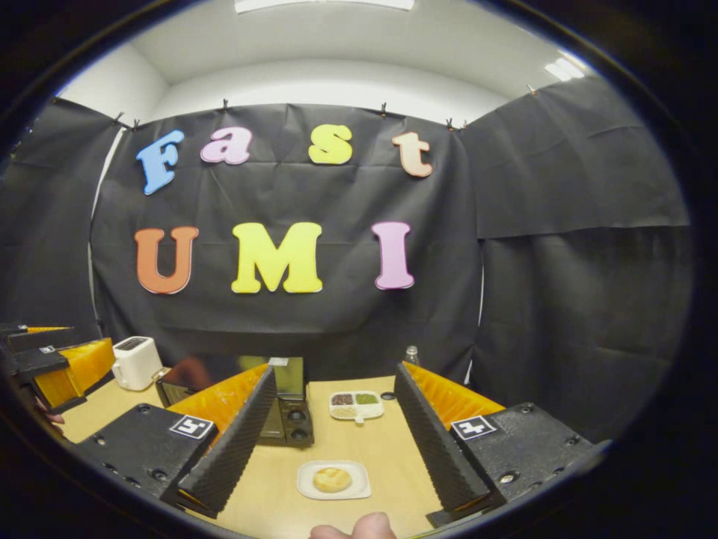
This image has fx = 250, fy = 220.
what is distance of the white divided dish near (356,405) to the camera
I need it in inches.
The camera is 23.8 in from the white divided dish near (356,405).
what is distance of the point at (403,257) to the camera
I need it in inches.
The camera is 38.2 in from the point at (403,257).
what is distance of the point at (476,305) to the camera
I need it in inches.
The camera is 40.6 in from the point at (476,305).
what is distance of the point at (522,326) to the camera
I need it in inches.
The camera is 30.3 in from the point at (522,326).
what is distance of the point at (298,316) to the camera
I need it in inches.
The camera is 34.1 in from the point at (298,316).
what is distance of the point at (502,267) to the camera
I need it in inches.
The camera is 35.9 in from the point at (502,267).
